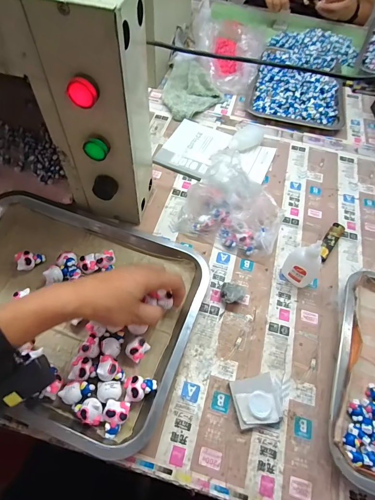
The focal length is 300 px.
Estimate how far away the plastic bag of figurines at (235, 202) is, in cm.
45.4
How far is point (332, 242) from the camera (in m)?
0.474
